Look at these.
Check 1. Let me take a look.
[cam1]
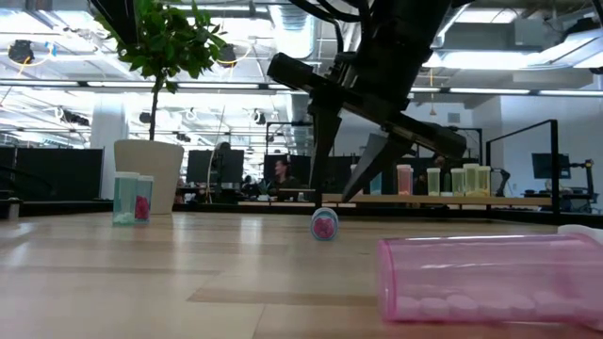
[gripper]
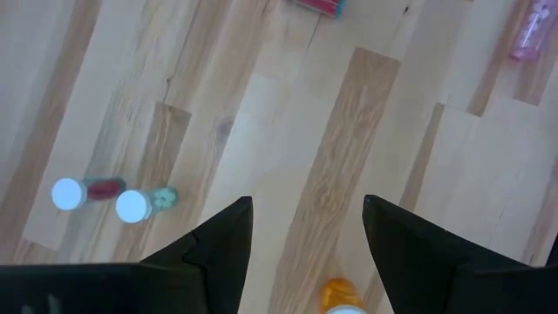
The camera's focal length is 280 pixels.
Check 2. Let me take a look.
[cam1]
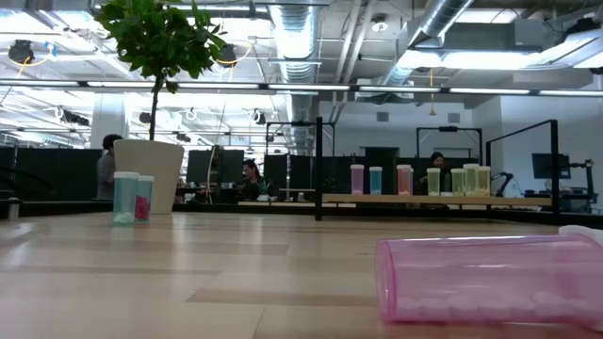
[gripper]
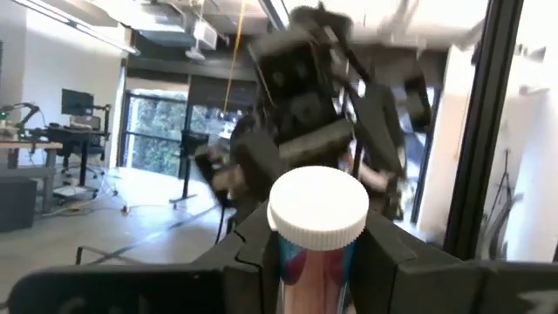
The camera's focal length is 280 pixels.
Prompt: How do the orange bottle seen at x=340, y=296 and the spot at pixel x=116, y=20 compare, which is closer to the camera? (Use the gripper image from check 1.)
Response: The orange bottle seen at x=340, y=296

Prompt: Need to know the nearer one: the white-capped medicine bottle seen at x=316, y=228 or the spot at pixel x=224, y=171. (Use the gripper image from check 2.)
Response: The white-capped medicine bottle seen at x=316, y=228

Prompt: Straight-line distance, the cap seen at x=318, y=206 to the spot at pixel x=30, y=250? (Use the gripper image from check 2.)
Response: About 3.344 m

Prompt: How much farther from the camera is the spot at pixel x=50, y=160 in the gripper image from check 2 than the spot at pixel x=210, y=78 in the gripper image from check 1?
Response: 3.015 m

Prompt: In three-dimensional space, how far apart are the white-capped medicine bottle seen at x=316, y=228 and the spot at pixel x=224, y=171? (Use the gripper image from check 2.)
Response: About 0.160 m

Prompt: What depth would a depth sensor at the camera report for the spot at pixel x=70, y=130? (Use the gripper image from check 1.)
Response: About 0.294 m

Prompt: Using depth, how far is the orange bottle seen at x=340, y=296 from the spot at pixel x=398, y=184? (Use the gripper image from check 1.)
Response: About 0.115 m

